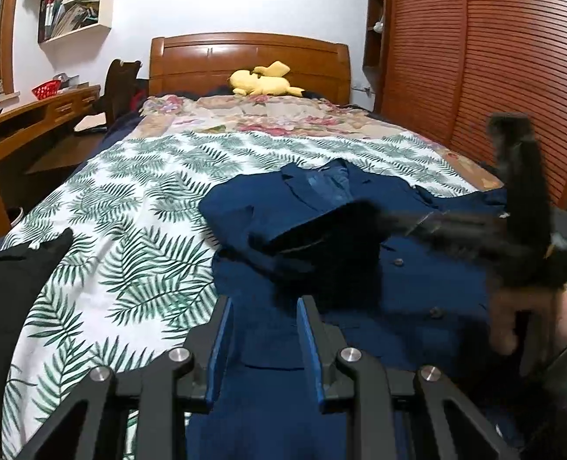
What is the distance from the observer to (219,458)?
0.124 metres

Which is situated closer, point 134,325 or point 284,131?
point 134,325

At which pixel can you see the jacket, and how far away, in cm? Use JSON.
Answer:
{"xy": [402, 284], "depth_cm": 31.0}

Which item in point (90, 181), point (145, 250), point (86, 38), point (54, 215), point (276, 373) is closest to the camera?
point (276, 373)

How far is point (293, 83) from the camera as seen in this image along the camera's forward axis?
1676mm

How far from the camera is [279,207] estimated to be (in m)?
0.439

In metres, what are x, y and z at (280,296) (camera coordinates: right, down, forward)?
(-0.003, 0.071, 0.280)

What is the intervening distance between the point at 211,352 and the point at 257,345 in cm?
15.7

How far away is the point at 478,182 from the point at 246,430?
89.6cm

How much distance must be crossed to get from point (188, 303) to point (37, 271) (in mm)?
202

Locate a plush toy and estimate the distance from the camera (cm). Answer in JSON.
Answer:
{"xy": [263, 80], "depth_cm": 150.7}

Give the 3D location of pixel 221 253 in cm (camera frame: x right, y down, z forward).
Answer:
(-7.8, 3.0, 33.3)

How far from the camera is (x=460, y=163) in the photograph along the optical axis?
76.5 cm

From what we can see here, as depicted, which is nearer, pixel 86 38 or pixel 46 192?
pixel 46 192

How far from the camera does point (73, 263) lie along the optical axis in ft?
0.879

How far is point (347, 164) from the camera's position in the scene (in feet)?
2.039

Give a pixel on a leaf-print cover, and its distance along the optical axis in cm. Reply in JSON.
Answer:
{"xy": [129, 250], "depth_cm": 32.6}

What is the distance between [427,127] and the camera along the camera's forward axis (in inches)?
47.76

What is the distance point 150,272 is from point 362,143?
850 mm

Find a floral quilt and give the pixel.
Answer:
[269,117]

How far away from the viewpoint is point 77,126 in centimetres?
111.6
